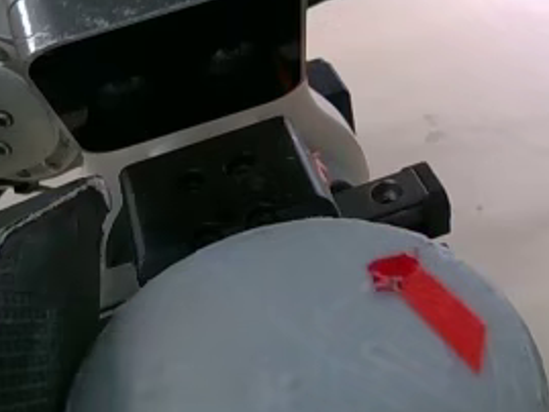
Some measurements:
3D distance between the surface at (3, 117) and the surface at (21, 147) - 0.011 m.
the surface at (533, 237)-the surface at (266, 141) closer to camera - The surface at (266, 141).
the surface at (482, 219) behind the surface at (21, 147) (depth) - 0.108 m.
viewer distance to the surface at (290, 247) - 0.095 m.
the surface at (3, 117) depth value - 0.225 m.
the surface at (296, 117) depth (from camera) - 0.146 m.
